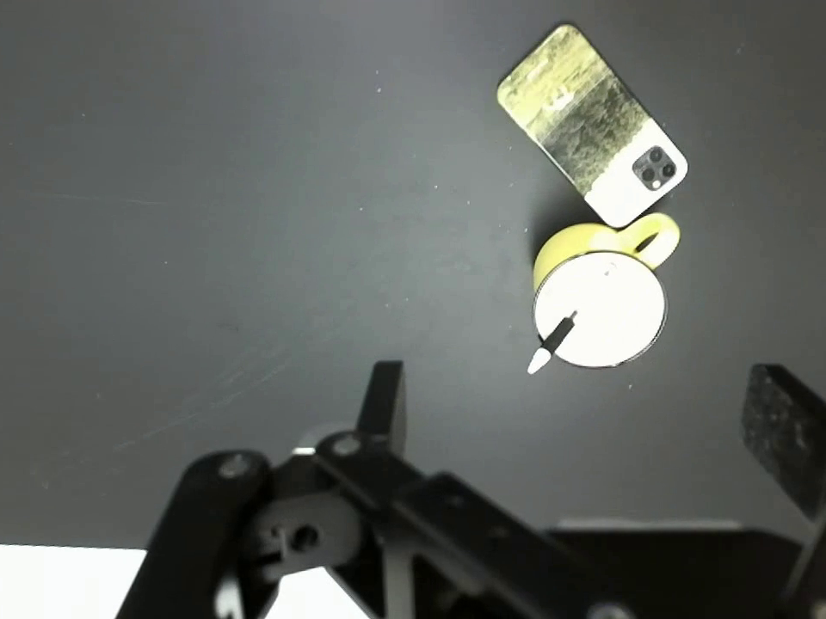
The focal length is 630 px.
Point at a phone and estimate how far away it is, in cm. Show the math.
Location: (565, 97)
Opposite edges: (529, 54), (654, 203)
Apparent size = √((654 − 529)² + (203 − 54)²) = 194 px
Real size ≈ 14.9 cm
Depth = focal length × real size / apparent size = 630 × 14.9 / 194 = 48.4 cm
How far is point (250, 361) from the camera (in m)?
0.590
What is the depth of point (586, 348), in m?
0.471
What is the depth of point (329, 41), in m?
0.468
